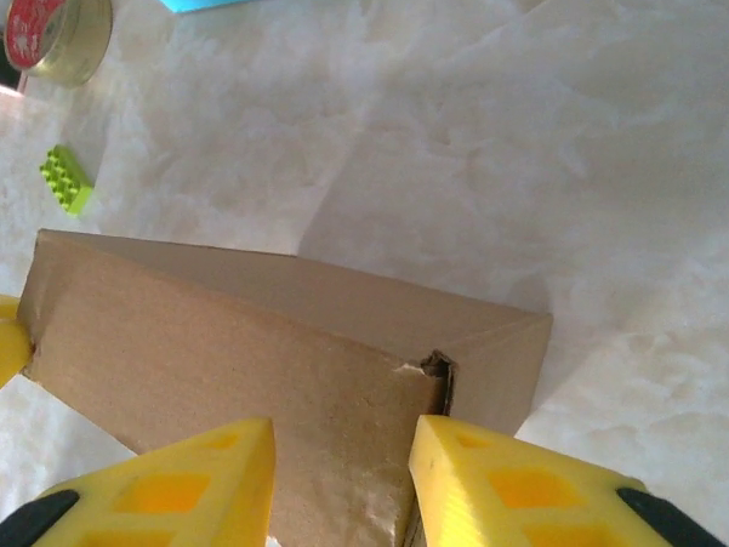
**Question:** Would the centre of the photo get closer to the small green brick near [64, 181] if the small green brick near [64, 181] were nudged slightly rightward?
**Answer:** yes

**Question:** If the gripper's lateral error is its position minus the small green brick near [64, 181]'s, with leftward positive in the camera view, is that error negative or positive?
**Answer:** negative

